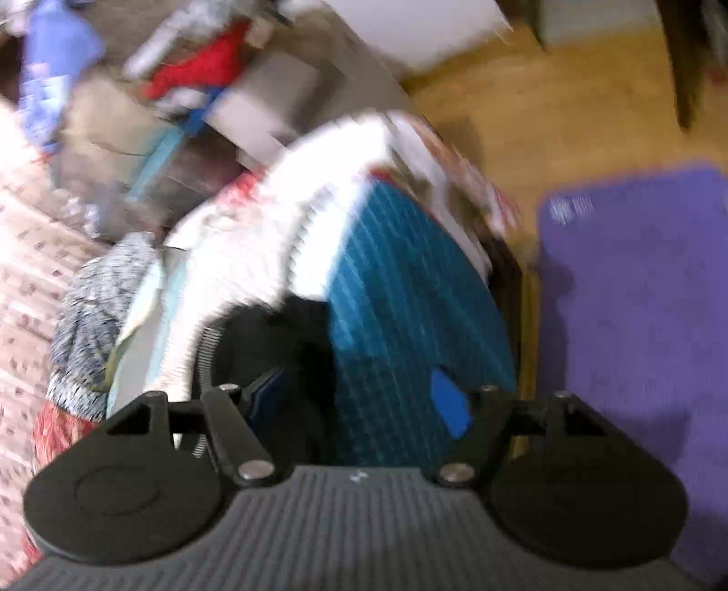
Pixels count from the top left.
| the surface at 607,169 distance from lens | 713 millimeters. |
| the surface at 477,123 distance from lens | 1104 millimeters. |
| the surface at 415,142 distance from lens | 331 millimeters. |
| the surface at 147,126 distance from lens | 581 millimeters. |
